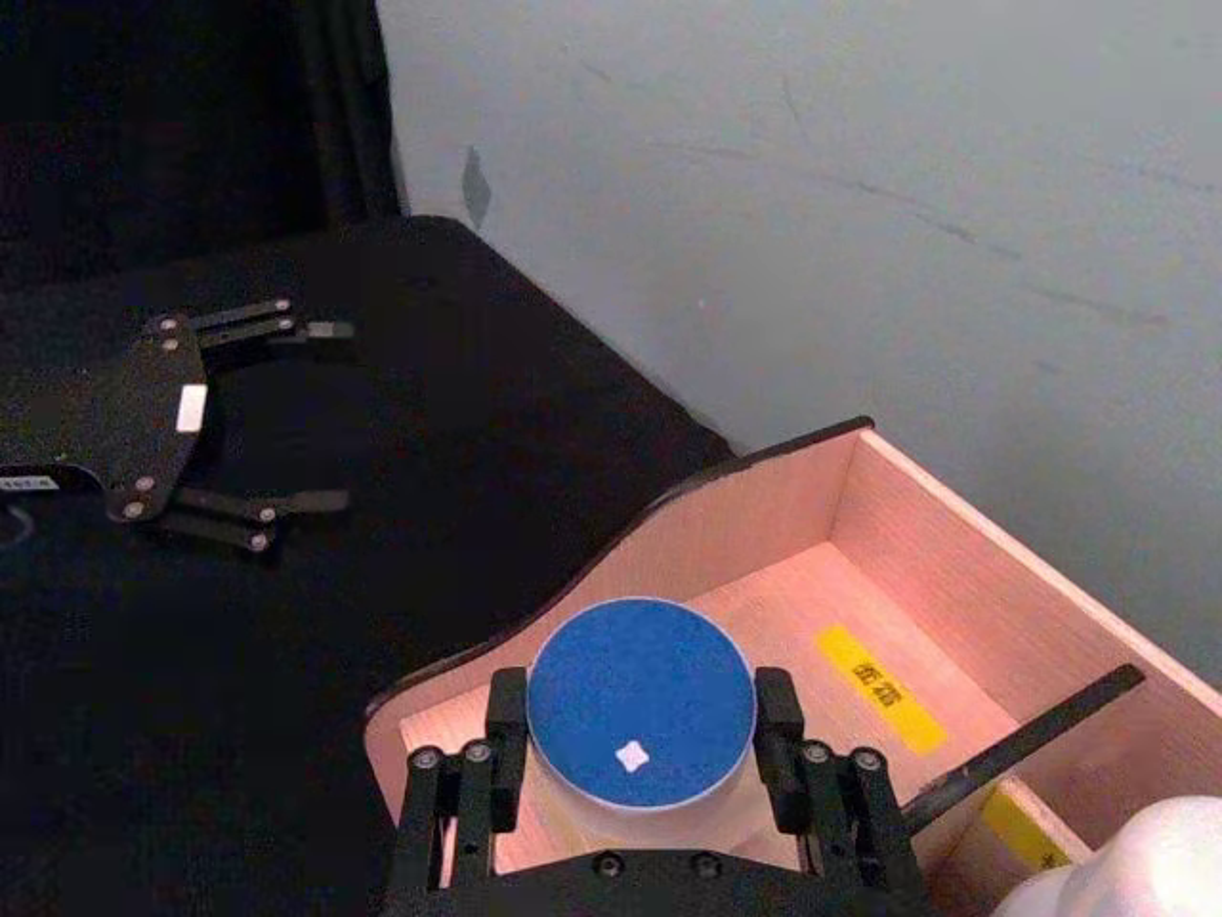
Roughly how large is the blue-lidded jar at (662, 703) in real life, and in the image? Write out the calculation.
Actual size: about 4.7 cm
Edges: (527, 703), (755, 703)
Apparent size = 755 - 527 = 228 px
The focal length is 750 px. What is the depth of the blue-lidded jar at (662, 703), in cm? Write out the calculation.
Depth = focal length * actual size / apparent size = 750 * 4.7 / 228 = 15.5 cm
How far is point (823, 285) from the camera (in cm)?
36.5
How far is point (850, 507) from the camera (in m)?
0.28
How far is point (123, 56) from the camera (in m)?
0.69
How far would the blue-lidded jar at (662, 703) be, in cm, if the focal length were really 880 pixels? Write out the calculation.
Depth = focal length * actual size / apparent size = 880 * 4.7 / 228 = 18.1 cm
